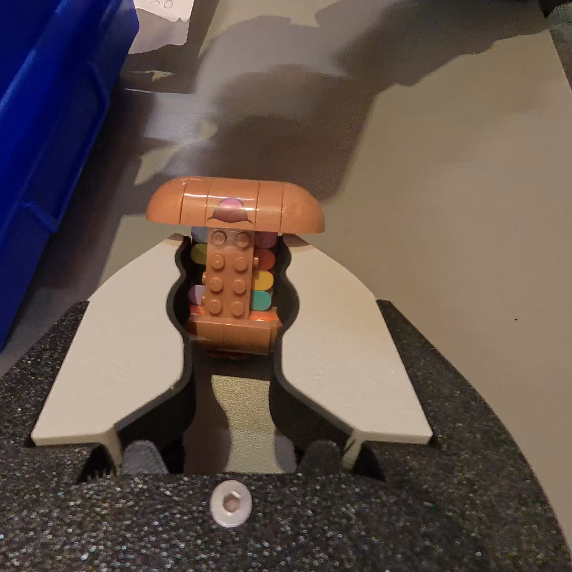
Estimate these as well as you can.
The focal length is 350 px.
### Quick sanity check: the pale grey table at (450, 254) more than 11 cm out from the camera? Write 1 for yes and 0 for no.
1

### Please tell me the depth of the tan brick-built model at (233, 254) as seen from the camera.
Roughly 11.6 cm

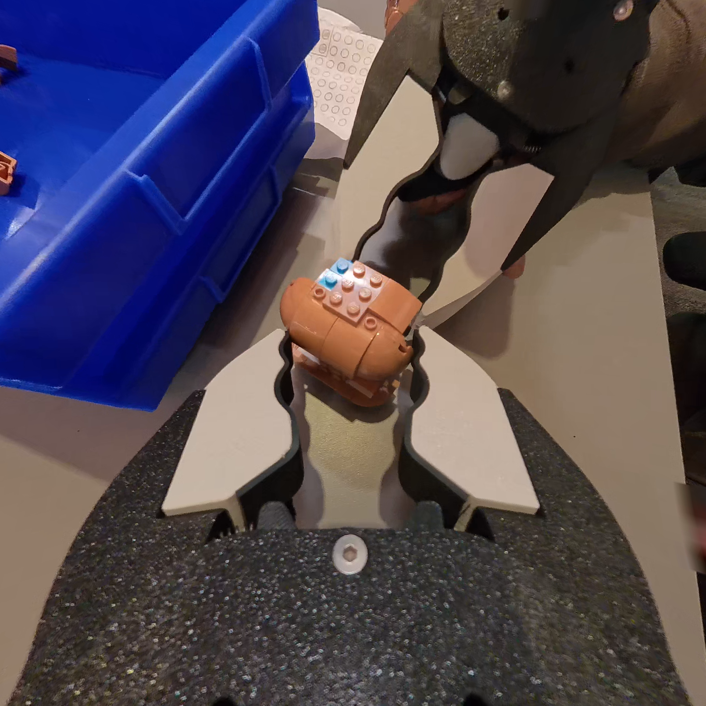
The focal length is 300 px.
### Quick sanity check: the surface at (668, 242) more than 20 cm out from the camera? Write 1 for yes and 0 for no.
1

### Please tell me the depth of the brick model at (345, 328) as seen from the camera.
Roughly 11.5 cm

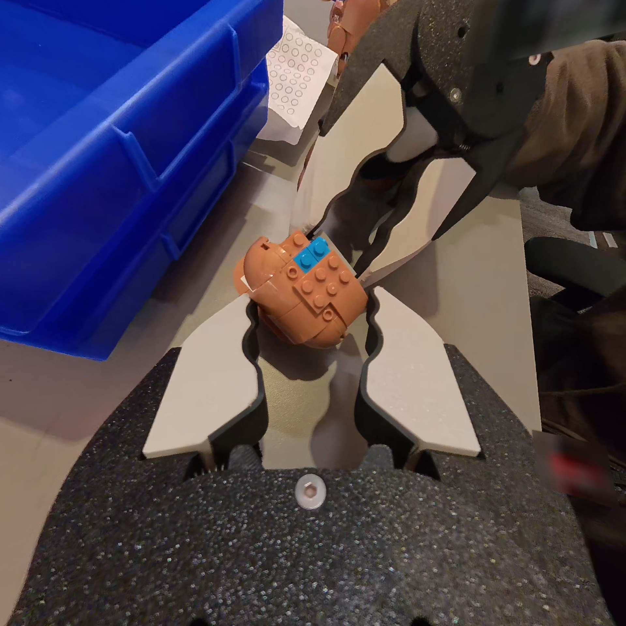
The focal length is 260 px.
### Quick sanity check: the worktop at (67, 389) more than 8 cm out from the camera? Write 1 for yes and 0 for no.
1

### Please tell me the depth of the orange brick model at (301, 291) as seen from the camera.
Roughly 11.1 cm

